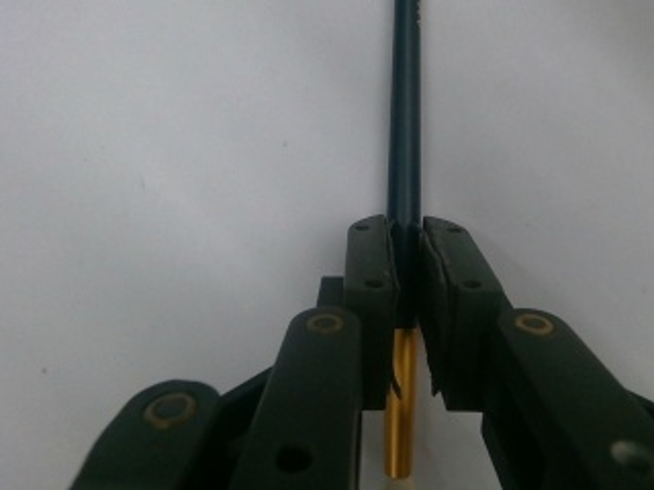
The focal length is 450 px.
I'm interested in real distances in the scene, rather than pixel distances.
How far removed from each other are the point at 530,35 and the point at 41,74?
12.1 cm

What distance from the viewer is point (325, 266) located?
11.0 cm

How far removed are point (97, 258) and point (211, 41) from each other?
0.061 metres

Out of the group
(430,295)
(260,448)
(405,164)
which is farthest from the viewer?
(405,164)

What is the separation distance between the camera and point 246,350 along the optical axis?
112mm

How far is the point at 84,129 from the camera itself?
115mm

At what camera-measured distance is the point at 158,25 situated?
0.114 meters

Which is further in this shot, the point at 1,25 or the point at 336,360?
the point at 1,25

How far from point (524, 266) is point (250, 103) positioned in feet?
0.257

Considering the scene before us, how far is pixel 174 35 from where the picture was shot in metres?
0.113

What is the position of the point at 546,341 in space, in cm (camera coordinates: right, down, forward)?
(3.3, 1.4, 6.3)

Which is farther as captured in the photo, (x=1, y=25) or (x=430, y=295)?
(x=1, y=25)

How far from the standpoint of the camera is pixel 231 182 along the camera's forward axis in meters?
0.112

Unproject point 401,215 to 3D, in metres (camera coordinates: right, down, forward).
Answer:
(0.016, -0.006, 0.096)

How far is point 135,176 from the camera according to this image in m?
0.114

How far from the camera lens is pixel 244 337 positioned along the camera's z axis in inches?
4.39

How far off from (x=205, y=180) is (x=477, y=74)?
0.072 m
